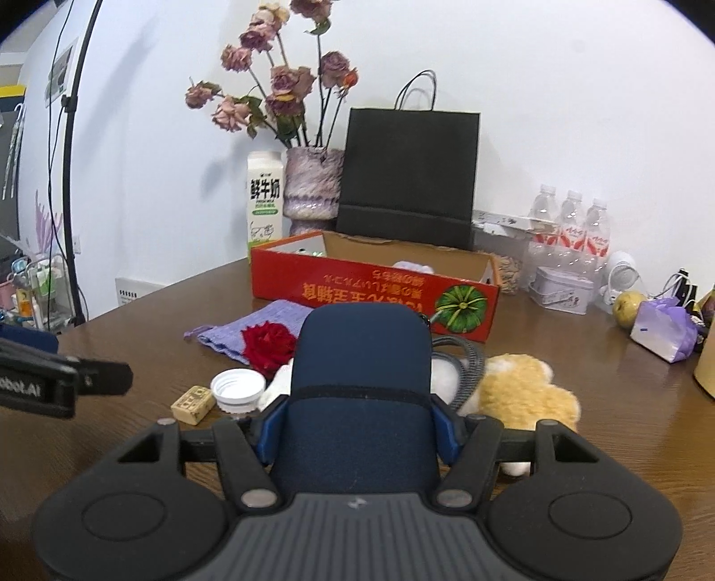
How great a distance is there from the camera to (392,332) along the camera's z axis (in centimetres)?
14.8

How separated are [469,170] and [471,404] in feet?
1.523

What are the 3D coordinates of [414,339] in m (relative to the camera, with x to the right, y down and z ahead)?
(0.025, 0.008, 0.148)

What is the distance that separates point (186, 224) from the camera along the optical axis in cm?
88.1

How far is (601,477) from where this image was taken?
0.170 ft

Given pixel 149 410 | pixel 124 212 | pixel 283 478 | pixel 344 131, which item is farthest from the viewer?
pixel 124 212

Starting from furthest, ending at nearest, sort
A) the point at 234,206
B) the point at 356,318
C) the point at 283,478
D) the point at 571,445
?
the point at 234,206 > the point at 356,318 > the point at 283,478 > the point at 571,445

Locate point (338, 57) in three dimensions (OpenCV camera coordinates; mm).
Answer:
(-35, -467, 449)

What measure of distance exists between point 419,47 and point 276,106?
0.361 meters

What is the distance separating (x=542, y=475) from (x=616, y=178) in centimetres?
76.7

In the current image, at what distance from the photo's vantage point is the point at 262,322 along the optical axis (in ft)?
1.214

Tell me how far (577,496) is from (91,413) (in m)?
0.300

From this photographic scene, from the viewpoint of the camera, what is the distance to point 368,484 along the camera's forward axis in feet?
0.321

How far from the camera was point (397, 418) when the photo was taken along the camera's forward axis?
4.56 inches

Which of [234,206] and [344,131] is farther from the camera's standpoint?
[234,206]

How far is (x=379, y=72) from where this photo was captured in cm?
58.9

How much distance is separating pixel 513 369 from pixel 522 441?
12.5 cm

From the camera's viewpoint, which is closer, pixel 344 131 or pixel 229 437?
pixel 229 437

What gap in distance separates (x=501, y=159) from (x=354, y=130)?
307 mm

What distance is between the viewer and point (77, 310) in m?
0.630

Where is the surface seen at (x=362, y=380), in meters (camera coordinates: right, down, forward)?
(0.001, 0.023, 0.128)

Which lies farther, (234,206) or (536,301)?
(234,206)

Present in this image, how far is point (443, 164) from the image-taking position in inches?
20.81
